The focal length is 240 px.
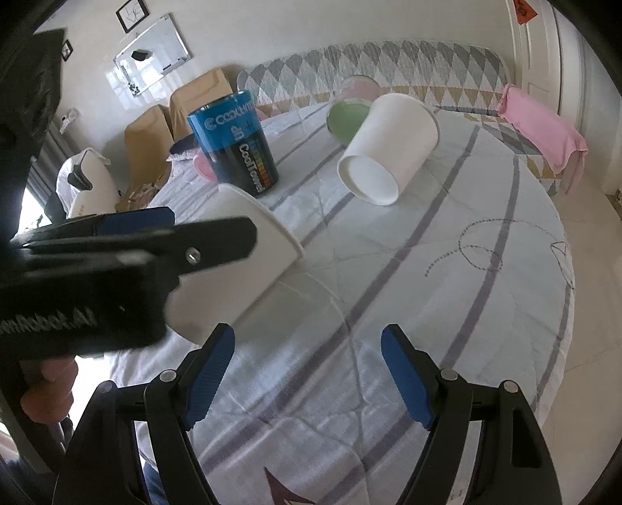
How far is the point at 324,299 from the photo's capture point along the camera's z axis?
0.482ft

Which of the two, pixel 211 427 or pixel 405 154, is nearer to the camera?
pixel 211 427

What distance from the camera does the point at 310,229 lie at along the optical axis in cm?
18.6

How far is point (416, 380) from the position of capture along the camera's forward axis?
7.1 cm

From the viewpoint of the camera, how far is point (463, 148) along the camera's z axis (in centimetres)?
19.3

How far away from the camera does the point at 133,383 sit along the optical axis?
14.4cm

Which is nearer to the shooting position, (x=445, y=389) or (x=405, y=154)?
(x=445, y=389)

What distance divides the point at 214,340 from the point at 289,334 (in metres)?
0.053

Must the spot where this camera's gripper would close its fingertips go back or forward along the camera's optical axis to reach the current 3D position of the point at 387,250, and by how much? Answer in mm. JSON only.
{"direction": "forward", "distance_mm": 24}

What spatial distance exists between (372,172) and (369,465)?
18.0 centimetres

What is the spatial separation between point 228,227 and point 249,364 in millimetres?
87

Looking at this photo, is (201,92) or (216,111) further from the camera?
(201,92)

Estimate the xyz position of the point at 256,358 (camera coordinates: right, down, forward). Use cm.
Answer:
(-3.0, 5.6, 13.5)

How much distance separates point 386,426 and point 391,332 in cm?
5.0

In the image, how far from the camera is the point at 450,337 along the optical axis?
0.355 feet

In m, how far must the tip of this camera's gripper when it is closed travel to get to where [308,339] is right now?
0.007

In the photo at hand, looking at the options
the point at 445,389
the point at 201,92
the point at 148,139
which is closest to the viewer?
the point at 445,389

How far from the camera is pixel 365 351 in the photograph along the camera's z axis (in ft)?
0.395

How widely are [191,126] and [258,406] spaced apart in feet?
0.750

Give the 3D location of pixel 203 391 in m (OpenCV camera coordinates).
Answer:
(-0.038, 0.046, 0.074)

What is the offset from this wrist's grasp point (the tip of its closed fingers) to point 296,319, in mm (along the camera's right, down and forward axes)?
(-8, -4, 15)

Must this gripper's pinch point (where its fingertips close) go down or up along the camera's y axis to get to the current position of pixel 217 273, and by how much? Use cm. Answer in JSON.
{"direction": "up", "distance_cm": 3.3}

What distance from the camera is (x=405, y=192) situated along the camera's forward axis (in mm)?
180

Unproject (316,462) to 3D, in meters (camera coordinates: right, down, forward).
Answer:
(0.005, 0.099, 0.091)

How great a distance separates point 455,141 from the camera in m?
0.204

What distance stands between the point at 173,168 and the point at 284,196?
1.369 m

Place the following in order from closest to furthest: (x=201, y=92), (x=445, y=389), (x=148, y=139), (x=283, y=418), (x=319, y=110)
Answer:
(x=445, y=389), (x=283, y=418), (x=319, y=110), (x=201, y=92), (x=148, y=139)
